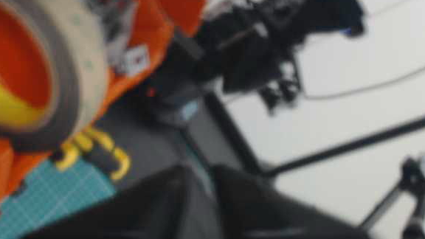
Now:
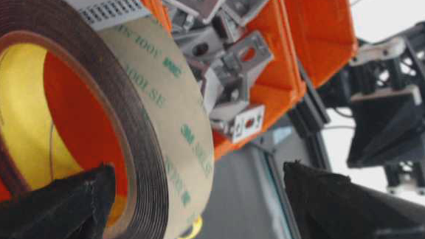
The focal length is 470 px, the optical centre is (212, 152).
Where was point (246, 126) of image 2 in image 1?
[136, 62]
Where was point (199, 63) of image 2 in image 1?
hidden
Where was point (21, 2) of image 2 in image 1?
out of view
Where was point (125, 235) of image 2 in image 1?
[57, 110]
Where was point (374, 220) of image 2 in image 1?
on the gripper
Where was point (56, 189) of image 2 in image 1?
on the gripper
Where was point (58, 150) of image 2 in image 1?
out of view
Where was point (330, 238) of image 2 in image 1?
on the gripper
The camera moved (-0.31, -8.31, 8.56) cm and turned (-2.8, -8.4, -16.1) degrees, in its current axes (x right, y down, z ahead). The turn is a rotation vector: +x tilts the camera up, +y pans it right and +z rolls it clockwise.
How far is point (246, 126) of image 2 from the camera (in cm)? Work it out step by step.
In image 1: (136, 62)
Lens distortion: small
Without the rotation = (136, 62) rotated by (2.8, 8.4, 16.1) degrees = (235, 31)
Shift in y = 31 − 126 = -95 px
Pixels from centre = 31 − 152 = -121 px
Depth = (focal length × move down − pixels from centre × move ahead) / shift = (470 × (-8.31) − (-121) × 8.56) / (-95) = (-3905.7 − (-1035.76)) / (-95) = -2869.94 / (-95) = 30.2 cm
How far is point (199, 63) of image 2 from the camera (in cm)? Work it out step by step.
In image 1: hidden, so can't triangulate
Depth ≈ 24.5 cm
